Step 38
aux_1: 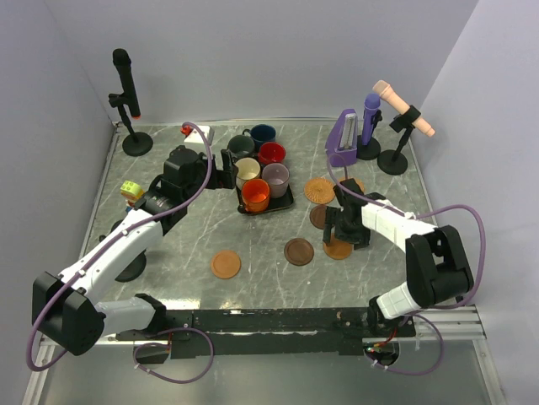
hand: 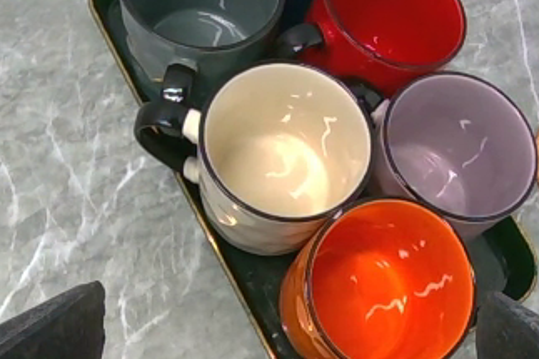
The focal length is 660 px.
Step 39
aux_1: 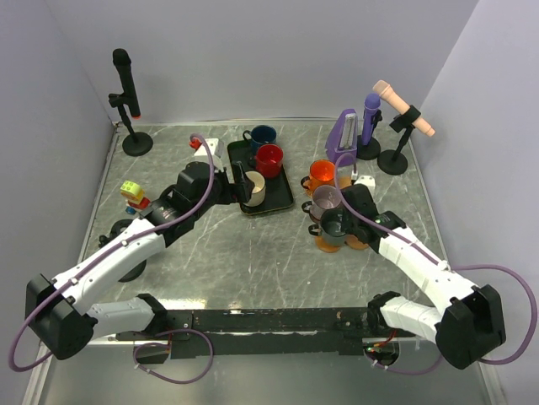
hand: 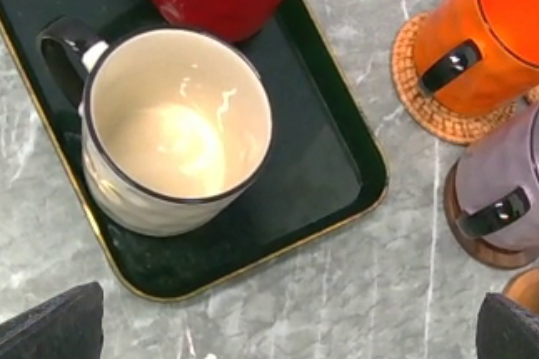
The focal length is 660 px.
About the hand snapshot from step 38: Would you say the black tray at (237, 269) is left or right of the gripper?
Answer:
Left.
